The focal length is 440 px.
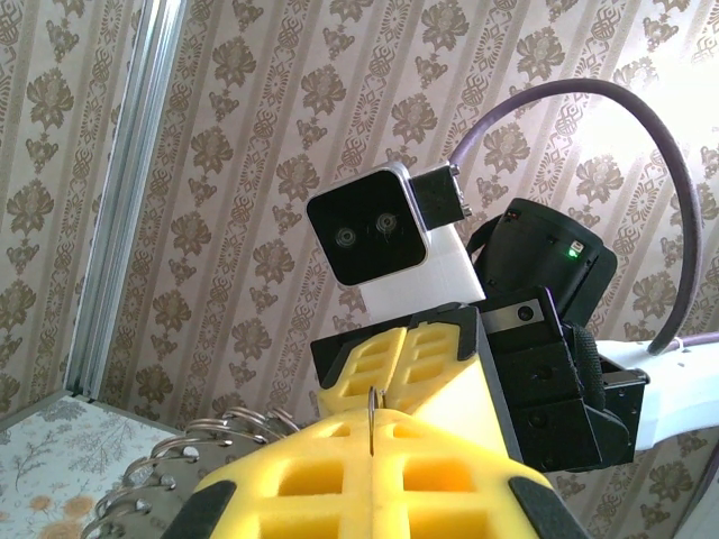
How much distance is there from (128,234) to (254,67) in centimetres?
32.8

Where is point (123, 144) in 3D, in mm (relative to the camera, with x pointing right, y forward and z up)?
(-365, 658, 191)

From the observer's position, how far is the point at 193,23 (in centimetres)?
64.7

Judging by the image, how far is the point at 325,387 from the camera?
0.136m

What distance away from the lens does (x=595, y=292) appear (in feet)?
0.827

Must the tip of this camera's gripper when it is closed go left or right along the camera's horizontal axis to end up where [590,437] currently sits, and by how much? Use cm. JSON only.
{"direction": "right", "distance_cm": 7.8}

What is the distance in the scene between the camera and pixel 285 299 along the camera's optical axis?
69.9 centimetres

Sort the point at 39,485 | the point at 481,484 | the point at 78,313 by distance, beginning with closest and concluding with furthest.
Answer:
the point at 481,484
the point at 39,485
the point at 78,313

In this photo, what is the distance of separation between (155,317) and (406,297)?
650 millimetres

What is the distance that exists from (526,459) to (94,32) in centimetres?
67.2

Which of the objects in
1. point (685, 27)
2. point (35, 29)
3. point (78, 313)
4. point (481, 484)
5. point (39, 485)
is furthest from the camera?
point (78, 313)

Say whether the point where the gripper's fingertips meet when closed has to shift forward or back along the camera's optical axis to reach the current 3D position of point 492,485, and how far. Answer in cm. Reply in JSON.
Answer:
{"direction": "back", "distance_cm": 3.2}

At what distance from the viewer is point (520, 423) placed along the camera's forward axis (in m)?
0.160

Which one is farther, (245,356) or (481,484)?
(245,356)

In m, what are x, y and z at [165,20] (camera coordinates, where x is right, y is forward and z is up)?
(-0.287, 0.629, 0.362)

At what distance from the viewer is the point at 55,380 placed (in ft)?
2.294

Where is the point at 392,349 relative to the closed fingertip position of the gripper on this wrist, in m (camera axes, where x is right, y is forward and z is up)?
(0.008, 0.049, 0.008)

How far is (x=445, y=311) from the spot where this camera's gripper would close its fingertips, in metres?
0.074

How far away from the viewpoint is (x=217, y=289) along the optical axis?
707 millimetres

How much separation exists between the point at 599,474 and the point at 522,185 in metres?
0.478

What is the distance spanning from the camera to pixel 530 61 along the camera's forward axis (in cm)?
61.5

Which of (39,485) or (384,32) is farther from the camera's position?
(384,32)

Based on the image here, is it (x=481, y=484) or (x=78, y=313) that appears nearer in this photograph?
(x=481, y=484)

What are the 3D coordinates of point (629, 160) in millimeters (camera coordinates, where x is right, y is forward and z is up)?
(382, 622, 158)

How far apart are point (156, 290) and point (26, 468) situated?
0.291m

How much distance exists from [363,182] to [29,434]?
65.6 centimetres

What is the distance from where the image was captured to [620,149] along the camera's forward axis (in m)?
0.621
